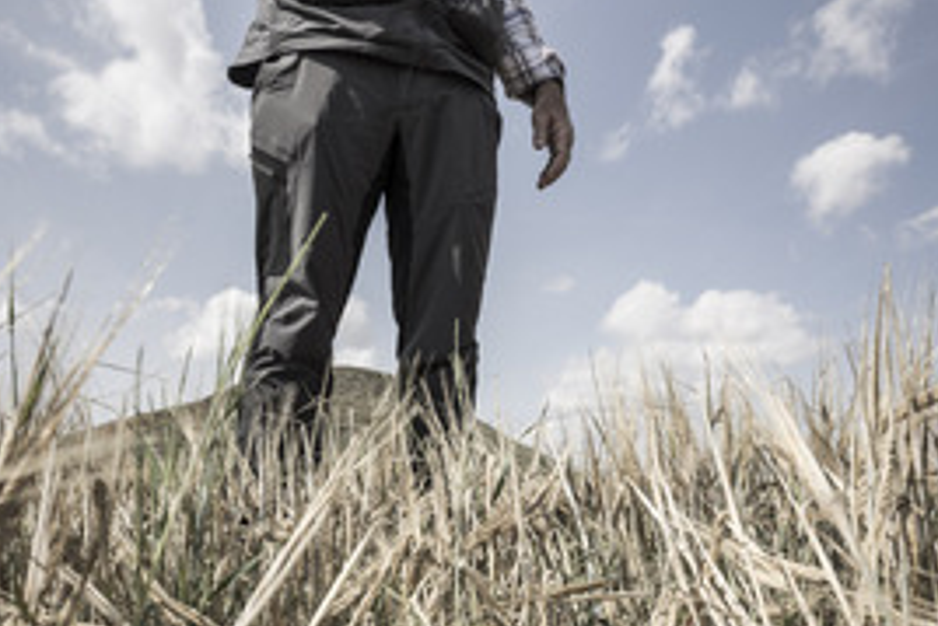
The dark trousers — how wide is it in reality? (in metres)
0.43 metres
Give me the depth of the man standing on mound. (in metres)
1.94 metres
